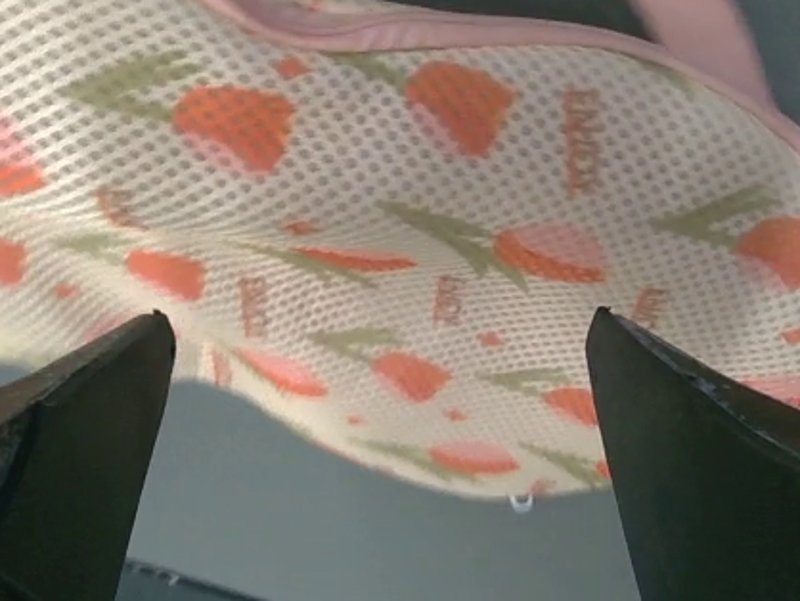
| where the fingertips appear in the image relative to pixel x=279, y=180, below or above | below |
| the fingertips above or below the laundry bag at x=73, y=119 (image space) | below |
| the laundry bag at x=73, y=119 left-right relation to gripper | left |
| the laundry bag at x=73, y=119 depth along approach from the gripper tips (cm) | 2.8 |
